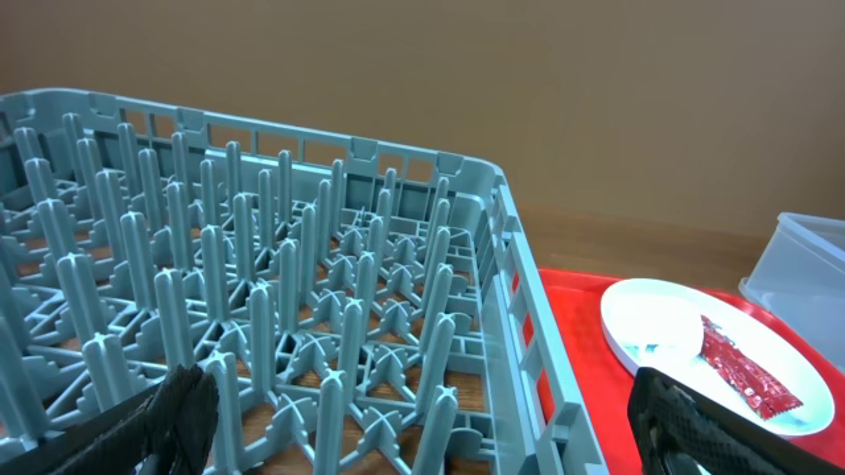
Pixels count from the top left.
Centering the tool tip on the plate near [641, 301] calls for a sideways translation of 22 centimetres right.
Counting only the direction the gripper points, the red wrapper near [767, 396] is ahead of the jaw tips by 18 centimetres.
The up/down move of the end effector in its own frame that lines it up with the red wrapper near [767, 396] is 19 centimetres down.
Measured from the camera, the plate near [641, 301] is 43 centimetres away.
